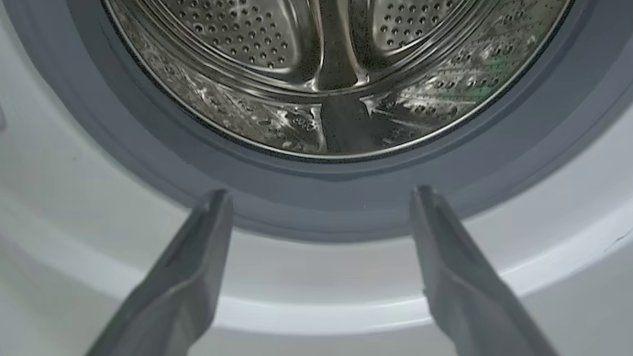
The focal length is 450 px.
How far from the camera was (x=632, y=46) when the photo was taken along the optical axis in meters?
0.236

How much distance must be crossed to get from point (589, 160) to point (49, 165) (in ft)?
1.095

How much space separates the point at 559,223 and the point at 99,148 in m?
0.309

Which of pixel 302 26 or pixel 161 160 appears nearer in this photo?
pixel 161 160

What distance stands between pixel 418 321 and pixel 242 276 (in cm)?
14.1

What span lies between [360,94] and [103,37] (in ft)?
1.464

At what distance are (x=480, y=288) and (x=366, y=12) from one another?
59.2 centimetres

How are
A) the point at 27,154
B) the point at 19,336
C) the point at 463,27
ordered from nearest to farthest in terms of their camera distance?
the point at 27,154, the point at 19,336, the point at 463,27

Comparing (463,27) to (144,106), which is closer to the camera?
(144,106)

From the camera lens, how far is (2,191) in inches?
10.71

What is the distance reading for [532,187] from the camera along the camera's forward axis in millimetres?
298

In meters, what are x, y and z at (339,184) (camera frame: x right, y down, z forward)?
(0.017, 0.005, 0.335)

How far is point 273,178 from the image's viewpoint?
1.060 ft

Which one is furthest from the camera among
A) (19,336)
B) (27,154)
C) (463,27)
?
(463,27)

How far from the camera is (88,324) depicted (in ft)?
1.075

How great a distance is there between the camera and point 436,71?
61.6cm

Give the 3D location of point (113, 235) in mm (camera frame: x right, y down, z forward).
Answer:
(-134, 38, 302)

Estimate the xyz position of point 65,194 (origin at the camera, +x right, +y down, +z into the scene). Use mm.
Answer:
(-153, 10, 280)

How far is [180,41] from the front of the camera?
0.600 metres

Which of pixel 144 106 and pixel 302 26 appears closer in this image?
pixel 144 106

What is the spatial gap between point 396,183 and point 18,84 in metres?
0.237

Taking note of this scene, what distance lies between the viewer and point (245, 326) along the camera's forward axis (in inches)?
13.53

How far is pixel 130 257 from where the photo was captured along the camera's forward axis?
316 mm
